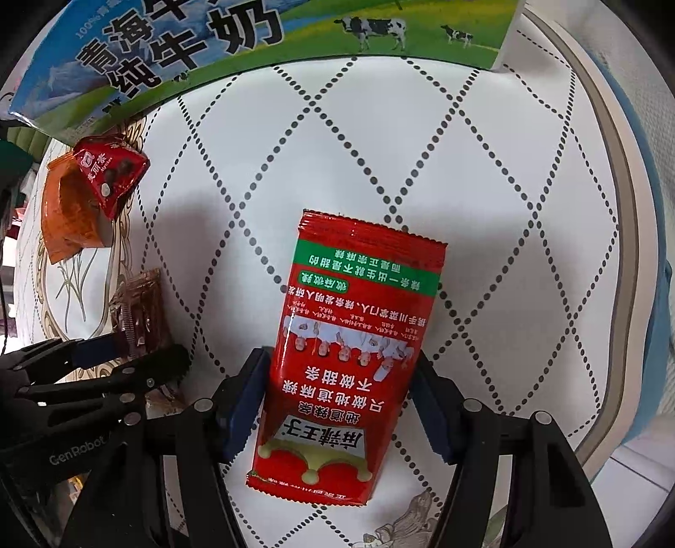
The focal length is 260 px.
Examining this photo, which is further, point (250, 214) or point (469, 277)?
point (250, 214)

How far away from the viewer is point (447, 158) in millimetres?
100

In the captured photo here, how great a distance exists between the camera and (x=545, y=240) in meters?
0.09

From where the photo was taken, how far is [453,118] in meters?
0.10

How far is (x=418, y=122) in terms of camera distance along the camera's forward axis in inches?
4.01

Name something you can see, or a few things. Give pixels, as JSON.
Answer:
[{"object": "red packet", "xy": [350, 371]}]

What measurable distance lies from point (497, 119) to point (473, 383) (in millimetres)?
131

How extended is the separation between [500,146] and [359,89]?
7.6cm

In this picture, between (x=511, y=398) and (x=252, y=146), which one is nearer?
(x=511, y=398)

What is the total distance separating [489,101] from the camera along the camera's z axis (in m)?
0.09

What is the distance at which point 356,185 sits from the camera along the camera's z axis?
113mm

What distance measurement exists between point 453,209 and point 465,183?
1.4 centimetres

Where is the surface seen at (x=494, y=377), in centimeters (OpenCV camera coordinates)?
(7.6, 4.4, 10.4)

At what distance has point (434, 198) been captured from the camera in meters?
0.10

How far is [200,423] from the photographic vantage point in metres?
0.07

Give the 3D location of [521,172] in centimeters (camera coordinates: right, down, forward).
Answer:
(8.7, -5.3, 9.1)

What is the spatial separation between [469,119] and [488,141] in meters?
0.01
